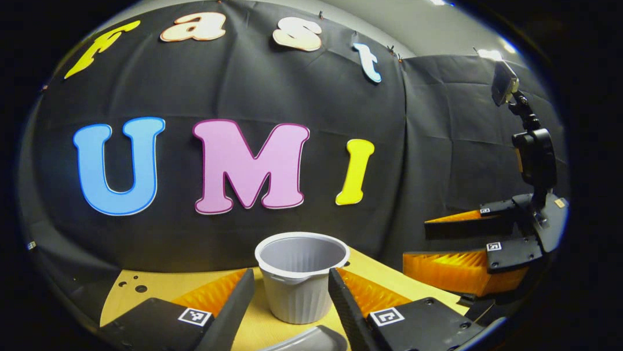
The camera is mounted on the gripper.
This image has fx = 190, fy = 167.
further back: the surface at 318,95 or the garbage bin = the surface at 318,95
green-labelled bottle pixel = green-labelled bottle not visible
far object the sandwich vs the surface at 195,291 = no sandwich in view
